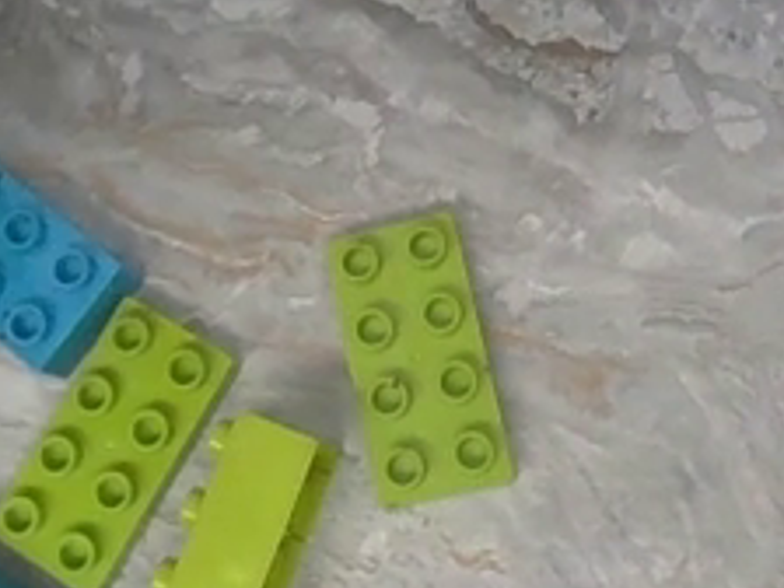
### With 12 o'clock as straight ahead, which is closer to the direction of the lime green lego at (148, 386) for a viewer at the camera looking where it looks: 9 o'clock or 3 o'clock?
9 o'clock

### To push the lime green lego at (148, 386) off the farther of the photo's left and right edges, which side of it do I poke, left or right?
left

